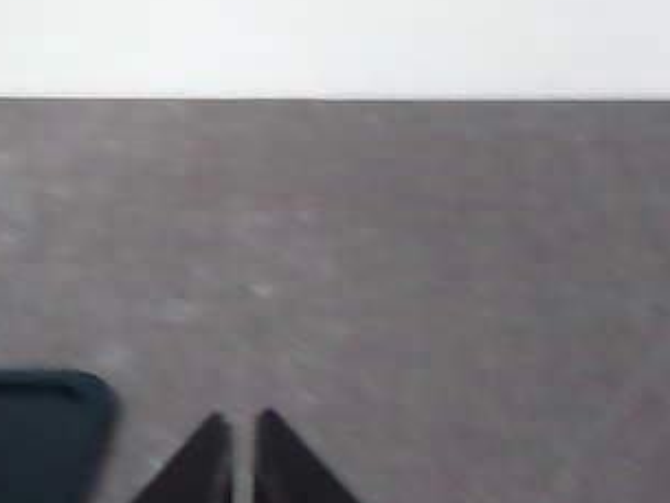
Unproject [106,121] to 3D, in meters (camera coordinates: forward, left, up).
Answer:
(0.682, 0.160, 0.091)

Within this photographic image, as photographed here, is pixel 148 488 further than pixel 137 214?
No

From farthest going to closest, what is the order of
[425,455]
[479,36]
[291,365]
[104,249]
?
[479,36] > [104,249] > [291,365] > [425,455]

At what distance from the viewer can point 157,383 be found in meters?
0.422

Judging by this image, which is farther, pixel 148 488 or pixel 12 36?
pixel 12 36

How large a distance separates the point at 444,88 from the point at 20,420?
427 mm

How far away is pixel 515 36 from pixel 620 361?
12.68 inches

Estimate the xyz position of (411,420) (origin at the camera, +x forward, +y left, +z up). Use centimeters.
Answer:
(40.5, -3.0, -6.8)

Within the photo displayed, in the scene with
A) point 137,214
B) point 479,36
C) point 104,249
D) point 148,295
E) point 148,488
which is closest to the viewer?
point 148,488

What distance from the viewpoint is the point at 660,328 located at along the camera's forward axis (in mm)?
469

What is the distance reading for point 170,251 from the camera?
1.713 feet

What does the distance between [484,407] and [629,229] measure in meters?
0.184

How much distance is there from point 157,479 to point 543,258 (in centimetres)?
44.0

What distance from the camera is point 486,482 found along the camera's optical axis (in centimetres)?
37.6

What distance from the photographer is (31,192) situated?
585mm

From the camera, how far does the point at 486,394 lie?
42.2cm

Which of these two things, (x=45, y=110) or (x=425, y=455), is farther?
(x=45, y=110)

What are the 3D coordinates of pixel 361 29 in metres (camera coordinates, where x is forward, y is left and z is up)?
(0.699, -0.019, 0.157)

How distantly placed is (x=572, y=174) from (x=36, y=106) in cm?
37.8

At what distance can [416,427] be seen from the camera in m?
0.402

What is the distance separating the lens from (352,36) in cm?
70.1

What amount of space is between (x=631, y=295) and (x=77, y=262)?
0.907 feet

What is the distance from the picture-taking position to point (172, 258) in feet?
1.697
